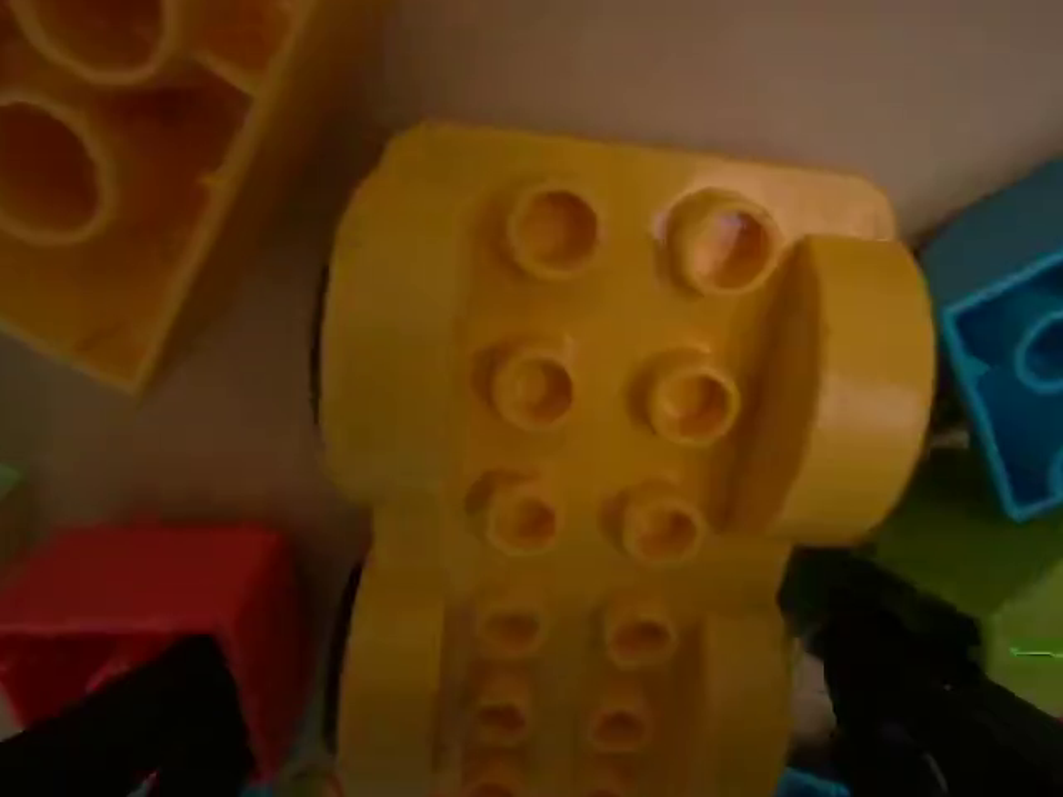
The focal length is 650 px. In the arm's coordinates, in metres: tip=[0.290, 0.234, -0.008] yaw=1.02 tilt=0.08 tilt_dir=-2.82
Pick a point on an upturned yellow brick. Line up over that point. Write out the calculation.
Upturned yellow brick: pixel (168, 150)
Spot straight below the gripper: (549, 639)
Error right in the image ~ -0.034 m
Error up in the image ~ 0.068 m
Image right, in the arm's axes = (cos(yaw), sin(yaw)) = (cos(1.02), sin(1.02)) = (0.523, 0.852)
Image up, in the arm's axes = (-sin(yaw), cos(yaw)) = (-0.852, 0.523)
Move = error right * image right + error up * image up = -0.034 * (0.523, 0.852) + 0.068 * (-0.852, 0.523) = (-0.076, 0.007) m
Target = tip + move = (0.290, 0.234) + (-0.076, 0.007) = (0.214, 0.241) m
Length of the move = sqrt((-0.076)**2 + 0.007**2) = 0.076 m
Lined up before the move (within 0.02 m)? 0.076 >= 0.02, so no
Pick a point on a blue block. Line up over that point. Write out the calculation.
Blue block: pixel (1000, 317)
Spot straight below the gripper: (549, 639)
Error right in the image ~ 0.050 m
Error up in the image ~ 0.051 m
Image right, in the arm's axes = (cos(yaw), sin(yaw)) = (cos(1.02), sin(1.02)) = (0.523, 0.852)
Image up, in the arm's axes = (-sin(yaw), cos(yaw)) = (-0.852, 0.523)
Move = error right * image right + error up * image up = 0.050 * (0.523, 0.852) + 0.051 * (-0.852, 0.523) = (-0.017, 0.069) m
Target = tip + move = (0.290, 0.234) + (-0.017, 0.069) = (0.273, 0.303) m
Length of the move = sqrt((-0.017)**2 + 0.069**2) = 0.071 m
Lined up before the move (within 0.02 m)? 0.071 >= 0.02, so no
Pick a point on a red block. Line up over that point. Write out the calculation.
Red block: pixel (201, 606)
Spot straight below the gripper: (549, 639)
Error right in the image ~ -0.043 m
Error up in the image ~ 0.015 m
Image right, in the arm's axes = (cos(yaw), sin(yaw)) = (cos(1.02), sin(1.02)) = (0.523, 0.852)
Image up, in the arm's axes = (-sin(yaw), cos(yaw)) = (-0.852, 0.523)
Move = error right * image right + error up * image up = -0.043 * (0.523, 0.852) + 0.015 * (-0.852, 0.523) = (-0.035, -0.029) m
Target = tip + move = (0.290, 0.234) + (-0.035, -0.029) = (0.255, 0.205) m
Length of the move = sqrt((-0.035)**2 + (-0.029)**2) = 0.045 m
Lined up before the move (within 0.02 m)? 0.045 >= 0.02, so no
